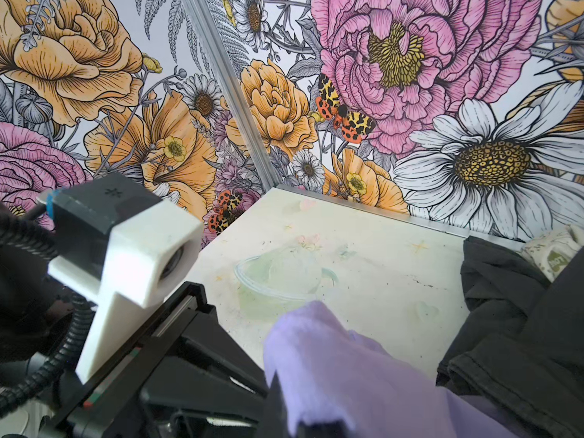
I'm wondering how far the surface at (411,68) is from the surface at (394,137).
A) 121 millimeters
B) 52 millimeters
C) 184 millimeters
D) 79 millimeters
A
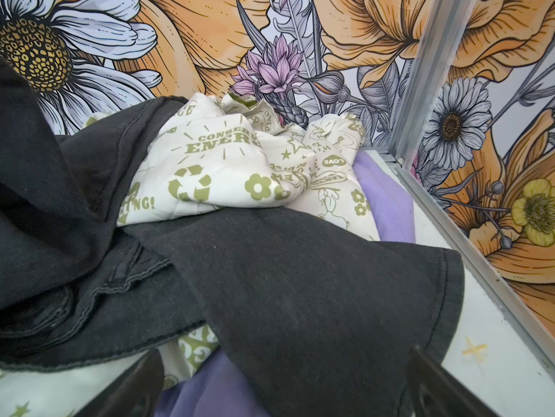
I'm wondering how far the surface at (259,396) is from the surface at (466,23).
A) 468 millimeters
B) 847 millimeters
A
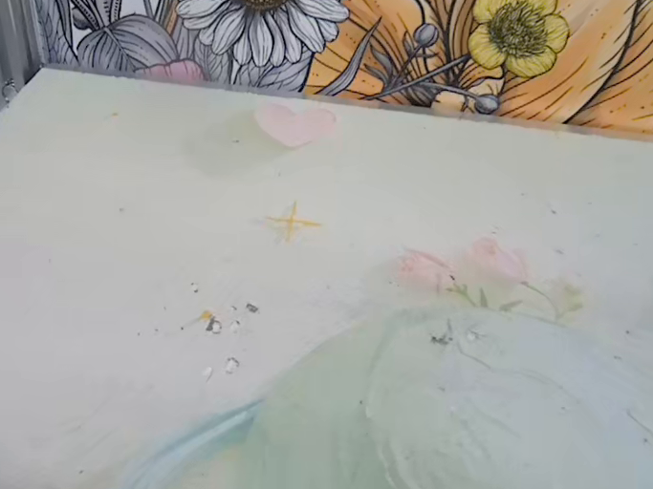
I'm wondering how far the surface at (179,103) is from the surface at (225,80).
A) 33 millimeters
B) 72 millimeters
B
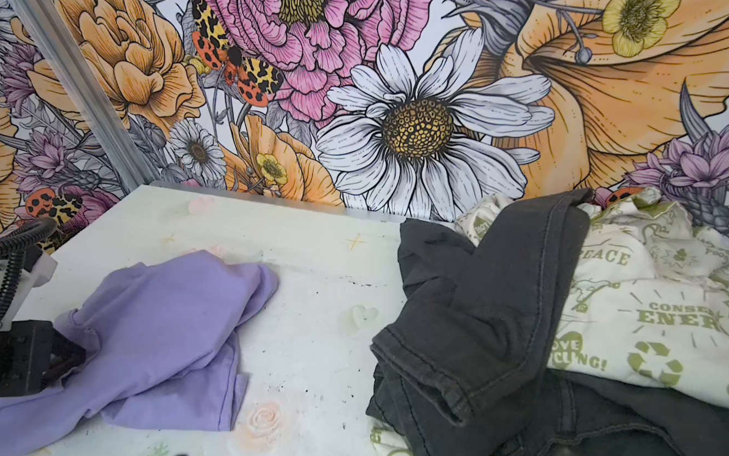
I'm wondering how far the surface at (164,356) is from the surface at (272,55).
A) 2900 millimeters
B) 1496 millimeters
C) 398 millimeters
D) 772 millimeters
C
